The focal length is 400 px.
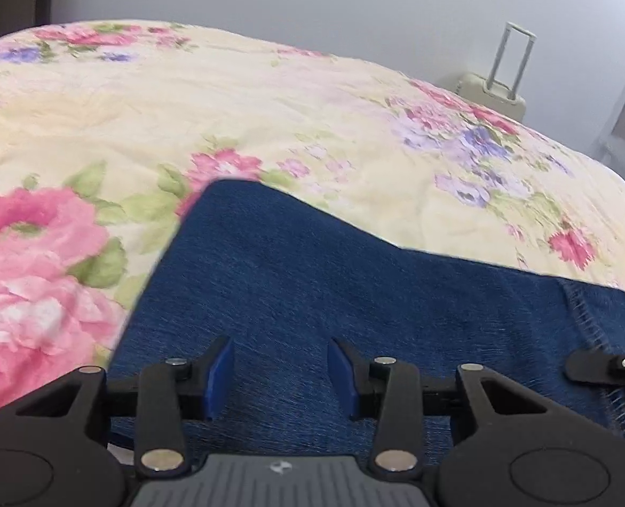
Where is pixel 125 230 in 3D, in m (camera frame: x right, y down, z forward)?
(-0.136, -0.017, 0.265)

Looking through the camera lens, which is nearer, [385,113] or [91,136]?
[91,136]

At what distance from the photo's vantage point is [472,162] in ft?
1.753

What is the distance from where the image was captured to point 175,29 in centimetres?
77.0

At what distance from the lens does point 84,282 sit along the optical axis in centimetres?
22.0

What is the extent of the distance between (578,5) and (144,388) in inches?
94.61

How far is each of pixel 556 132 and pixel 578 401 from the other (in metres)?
2.218

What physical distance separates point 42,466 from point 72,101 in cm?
48.5

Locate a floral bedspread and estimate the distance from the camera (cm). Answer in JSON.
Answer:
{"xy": [118, 118], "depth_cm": 38.6}

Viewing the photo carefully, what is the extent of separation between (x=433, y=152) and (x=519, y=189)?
0.139 metres

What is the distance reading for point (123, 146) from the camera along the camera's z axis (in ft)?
1.132

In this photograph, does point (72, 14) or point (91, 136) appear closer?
point (91, 136)

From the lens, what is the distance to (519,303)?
29.3 cm

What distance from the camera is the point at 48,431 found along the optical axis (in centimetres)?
5.7

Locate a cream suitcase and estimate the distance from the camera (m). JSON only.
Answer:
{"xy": [499, 91], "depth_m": 1.708}

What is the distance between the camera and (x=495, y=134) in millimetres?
690

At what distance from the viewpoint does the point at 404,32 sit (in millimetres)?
1711

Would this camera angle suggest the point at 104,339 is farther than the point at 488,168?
No

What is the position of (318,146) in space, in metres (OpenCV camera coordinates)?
(0.008, -0.122, 0.441)
